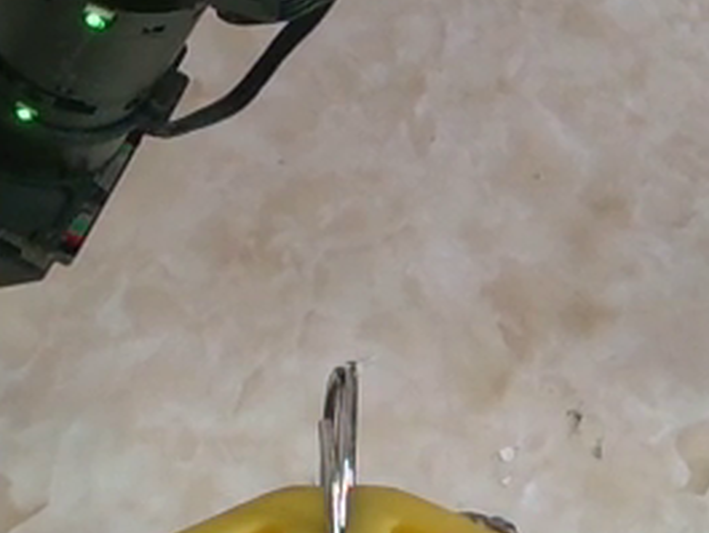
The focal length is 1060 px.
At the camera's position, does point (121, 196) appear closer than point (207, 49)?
Yes

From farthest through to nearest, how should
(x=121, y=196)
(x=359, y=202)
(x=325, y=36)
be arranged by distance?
(x=325, y=36) > (x=359, y=202) > (x=121, y=196)

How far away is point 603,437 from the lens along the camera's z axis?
0.472 m

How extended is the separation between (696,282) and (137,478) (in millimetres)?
293

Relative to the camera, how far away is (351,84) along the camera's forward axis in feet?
1.731

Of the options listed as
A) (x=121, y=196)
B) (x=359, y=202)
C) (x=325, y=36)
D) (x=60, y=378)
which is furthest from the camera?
(x=325, y=36)

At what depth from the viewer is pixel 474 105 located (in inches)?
21.50

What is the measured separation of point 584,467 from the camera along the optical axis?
462mm

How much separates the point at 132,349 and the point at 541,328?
0.187 metres

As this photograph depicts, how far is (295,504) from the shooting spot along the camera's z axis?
8.9 cm

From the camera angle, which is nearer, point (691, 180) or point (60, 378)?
point (60, 378)

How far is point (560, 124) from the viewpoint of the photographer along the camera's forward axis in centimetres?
55.8

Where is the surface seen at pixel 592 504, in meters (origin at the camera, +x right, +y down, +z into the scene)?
(0.099, 0.099, 0.455)

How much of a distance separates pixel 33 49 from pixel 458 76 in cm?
32.4

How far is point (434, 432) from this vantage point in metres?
0.448

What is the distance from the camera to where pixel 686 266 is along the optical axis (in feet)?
1.757

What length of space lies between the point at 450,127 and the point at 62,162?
0.264 meters

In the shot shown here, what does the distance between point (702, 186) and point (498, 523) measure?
23.6cm

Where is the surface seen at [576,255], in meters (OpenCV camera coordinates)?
(0.108, -0.006, 0.518)

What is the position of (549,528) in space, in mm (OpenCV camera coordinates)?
(79, 106, 443)

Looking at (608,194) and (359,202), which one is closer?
(359,202)

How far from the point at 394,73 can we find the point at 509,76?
0.224ft

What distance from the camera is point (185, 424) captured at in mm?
415
